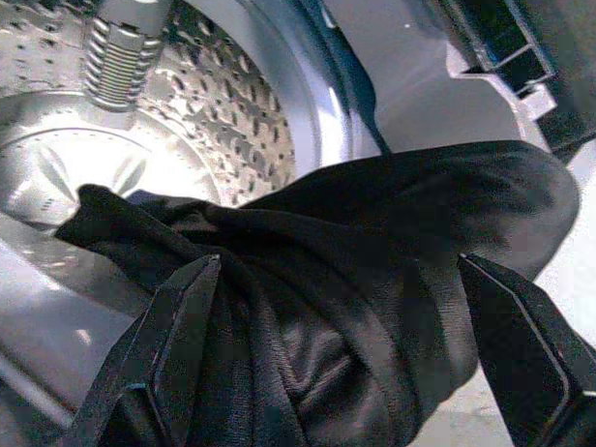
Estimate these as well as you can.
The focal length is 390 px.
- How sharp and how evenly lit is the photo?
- It is somewhat soft and grainy, with bright glare in some areas and deep shadows in others.
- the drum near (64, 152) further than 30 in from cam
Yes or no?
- No
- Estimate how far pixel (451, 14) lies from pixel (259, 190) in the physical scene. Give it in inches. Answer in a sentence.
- They're about 12.5 in apart.
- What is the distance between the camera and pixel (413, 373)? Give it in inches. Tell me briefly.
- Roughly 4.4 in.
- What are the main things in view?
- Black cloth, metal washer drum, dark gripper fingers
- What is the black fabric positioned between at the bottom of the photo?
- The two gripper fingers
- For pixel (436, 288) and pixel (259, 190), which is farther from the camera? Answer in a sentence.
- It's pixel (259, 190).
